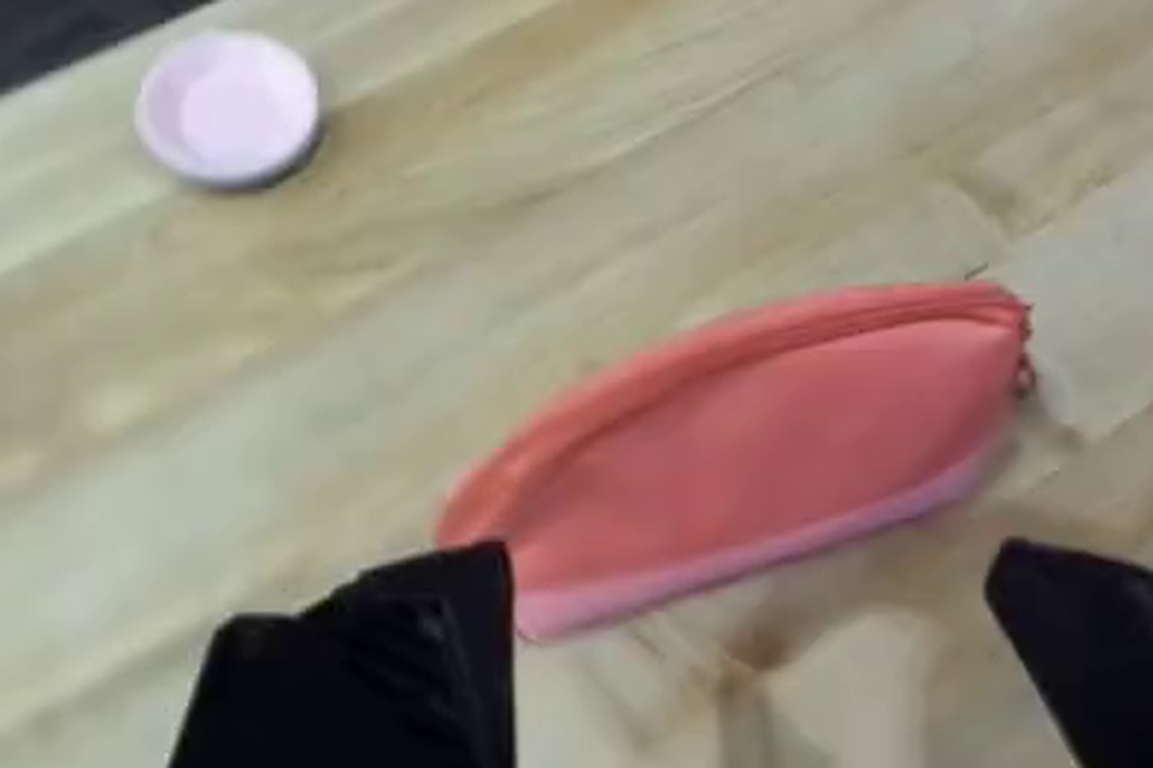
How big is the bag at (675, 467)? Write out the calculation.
Real size ≈ 22.4 cm
Edge pixels: (447, 543), (1022, 352)
Size in the image = √((1022 - 447)² + (543 - 352)²) = 606 px
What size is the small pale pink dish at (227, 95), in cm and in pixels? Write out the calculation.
Real size ≈ 8.0 cm
Edge pixels: (136, 111), (319, 111)
Size in the image = 319 - 136 = 183 px
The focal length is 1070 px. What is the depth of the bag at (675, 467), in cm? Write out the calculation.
Distance from the camera = focal length · real size / size in the image = 1070 · 22.4 / 606 = 39.6 cm
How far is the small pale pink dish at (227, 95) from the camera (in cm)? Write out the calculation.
Distance from the camera = focal length · real size / size in the image = 1070 · 8.0 / 183 = 46.8 cm
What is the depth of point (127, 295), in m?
0.46
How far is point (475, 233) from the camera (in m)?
0.48
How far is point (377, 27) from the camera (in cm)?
51.7
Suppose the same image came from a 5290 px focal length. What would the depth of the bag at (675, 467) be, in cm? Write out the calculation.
Distance from the camera = focal length · real size / size in the image = 5290 · 22.4 / 606 = 195.5 cm
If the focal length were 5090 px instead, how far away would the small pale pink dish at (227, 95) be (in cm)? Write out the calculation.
Distance from the camera = focal length · real size / size in the image = 5090 · 8.0 / 183 = 222.5 cm
